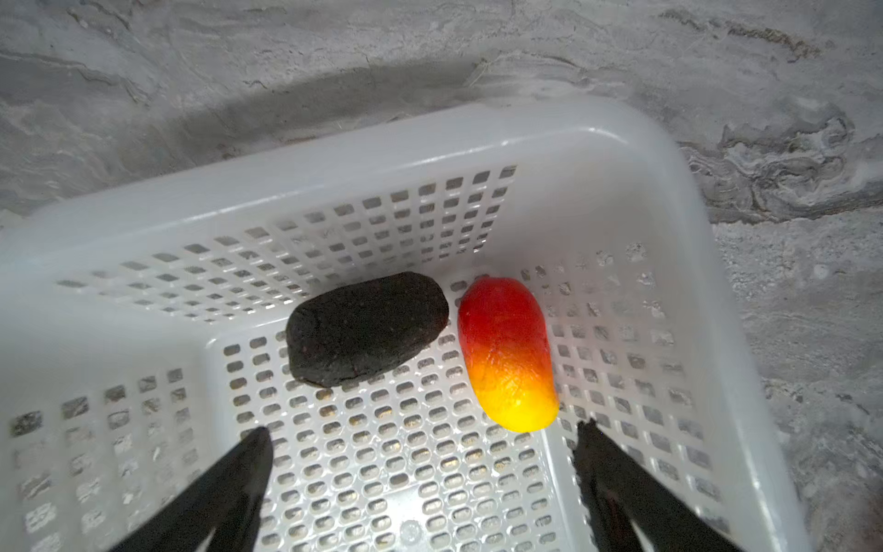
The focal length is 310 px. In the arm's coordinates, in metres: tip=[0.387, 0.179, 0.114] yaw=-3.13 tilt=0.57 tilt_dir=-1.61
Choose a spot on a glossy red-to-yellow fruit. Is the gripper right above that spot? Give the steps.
Glossy red-to-yellow fruit: pixel (506, 348)
Where the gripper would land: (417, 371)
Gap right in the picture ≈ 0.043 m
Gap up in the picture ≈ 0.019 m
Picture right, in the arm's axes = (cos(yaw), sin(yaw)) = (cos(-3.13), sin(-3.13)) = (-1.000, -0.012)
Picture up, in the arm's axes = (-sin(yaw), cos(yaw)) = (0.012, -1.000)
Move = gap right × picture right + gap up × picture up = 0.043 × (-1.000, -0.012) + 0.019 × (0.012, -1.000) = (-0.043, -0.020) m
New position = tip + move = (0.387, 0.179) + (-0.043, -0.020) = (0.344, 0.159) m
Length of the move = √((-0.043)² + (-0.020)²) = 0.047 m
Lined up (within 0.02 m)? 0.047 ≥ 0.02, so no
